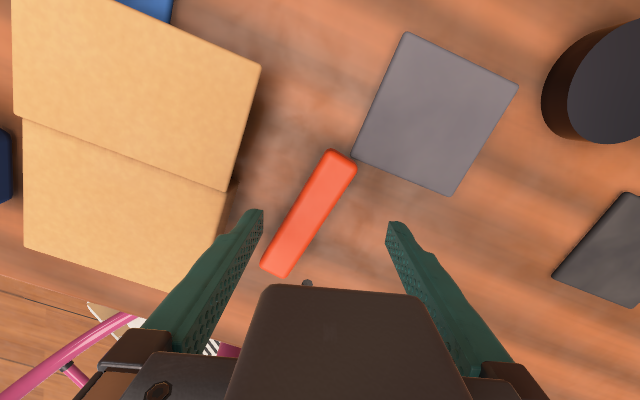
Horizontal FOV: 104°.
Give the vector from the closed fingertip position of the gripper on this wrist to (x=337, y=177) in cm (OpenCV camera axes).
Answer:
(0.9, -3.3, 0.5)

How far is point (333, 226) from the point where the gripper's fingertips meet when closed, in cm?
3.9

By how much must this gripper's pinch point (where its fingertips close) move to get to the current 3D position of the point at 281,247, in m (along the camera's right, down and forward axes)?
(-0.033, 0.018, 0.025)

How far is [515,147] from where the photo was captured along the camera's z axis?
0.181 metres

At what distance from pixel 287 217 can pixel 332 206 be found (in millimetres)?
34

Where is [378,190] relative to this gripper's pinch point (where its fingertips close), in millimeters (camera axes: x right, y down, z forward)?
(41, -25, 27)

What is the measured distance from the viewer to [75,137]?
6.21 inches

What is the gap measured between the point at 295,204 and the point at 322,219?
0.022 meters

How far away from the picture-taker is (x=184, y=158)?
0.156m

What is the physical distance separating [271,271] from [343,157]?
0.105m

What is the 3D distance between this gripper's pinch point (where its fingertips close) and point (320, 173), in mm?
36

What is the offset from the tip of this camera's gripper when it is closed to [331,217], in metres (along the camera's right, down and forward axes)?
(0.006, -0.004, 0.035)

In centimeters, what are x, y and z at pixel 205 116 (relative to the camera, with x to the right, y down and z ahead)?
(-6.7, -4.9, 14.8)

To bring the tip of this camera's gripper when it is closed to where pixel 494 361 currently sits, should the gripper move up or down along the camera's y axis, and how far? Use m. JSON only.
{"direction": "down", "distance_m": 0.028}

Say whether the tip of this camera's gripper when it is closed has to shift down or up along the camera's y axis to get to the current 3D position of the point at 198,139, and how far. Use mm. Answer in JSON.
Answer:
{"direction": "up", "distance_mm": 54}

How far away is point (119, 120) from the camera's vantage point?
5.88 inches

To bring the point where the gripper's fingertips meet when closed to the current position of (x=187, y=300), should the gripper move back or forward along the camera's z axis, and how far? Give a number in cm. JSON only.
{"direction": "back", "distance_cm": 8.4}

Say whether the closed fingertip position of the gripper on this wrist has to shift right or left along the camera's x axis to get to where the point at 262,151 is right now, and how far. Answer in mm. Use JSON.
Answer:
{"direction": "left", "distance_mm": 46}

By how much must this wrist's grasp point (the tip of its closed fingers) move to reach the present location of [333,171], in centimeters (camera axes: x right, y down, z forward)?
(0.6, -3.7, 0.4)

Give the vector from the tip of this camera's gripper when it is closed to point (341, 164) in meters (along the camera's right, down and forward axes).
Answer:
(0.011, -0.041, 0.002)
